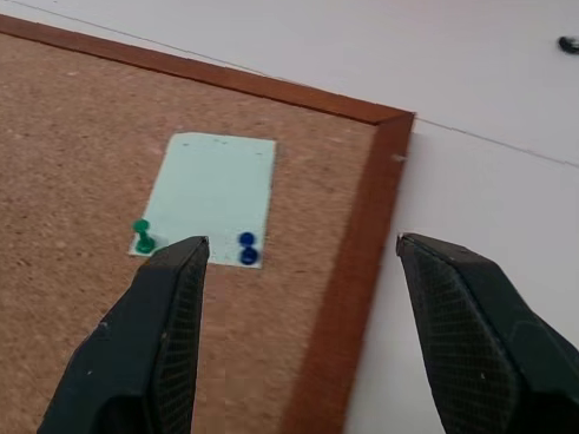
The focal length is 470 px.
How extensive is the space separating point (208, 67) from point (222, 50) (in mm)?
50

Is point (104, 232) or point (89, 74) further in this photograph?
point (89, 74)

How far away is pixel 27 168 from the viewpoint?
20.3 cm

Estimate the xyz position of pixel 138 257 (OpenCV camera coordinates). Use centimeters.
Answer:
(-5.9, 1.6, 17.7)

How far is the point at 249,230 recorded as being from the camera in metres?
0.192

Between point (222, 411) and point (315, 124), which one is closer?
point (222, 411)

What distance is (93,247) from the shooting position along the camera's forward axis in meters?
0.178

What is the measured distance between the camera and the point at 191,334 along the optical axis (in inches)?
3.17

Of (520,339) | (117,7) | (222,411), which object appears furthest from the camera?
(117,7)

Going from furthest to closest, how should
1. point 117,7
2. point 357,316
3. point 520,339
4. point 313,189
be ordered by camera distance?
point 117,7, point 313,189, point 357,316, point 520,339

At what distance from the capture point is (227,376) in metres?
0.149

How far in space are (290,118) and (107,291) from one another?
0.134m

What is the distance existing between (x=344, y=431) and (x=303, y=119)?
0.157 meters

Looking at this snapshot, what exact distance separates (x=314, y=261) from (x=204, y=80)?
137mm

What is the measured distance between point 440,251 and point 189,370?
5.1 centimetres

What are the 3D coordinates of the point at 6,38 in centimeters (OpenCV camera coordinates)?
(-18.2, -11.5, 27.8)

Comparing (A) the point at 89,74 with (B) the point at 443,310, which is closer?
(B) the point at 443,310

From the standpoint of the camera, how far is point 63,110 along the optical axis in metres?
0.234

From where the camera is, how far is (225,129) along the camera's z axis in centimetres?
23.7

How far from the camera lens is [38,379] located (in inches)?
5.56

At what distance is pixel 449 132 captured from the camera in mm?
271

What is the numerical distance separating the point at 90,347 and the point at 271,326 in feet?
0.343

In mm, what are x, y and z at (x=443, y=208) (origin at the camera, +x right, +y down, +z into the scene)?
(74, -4, 228)
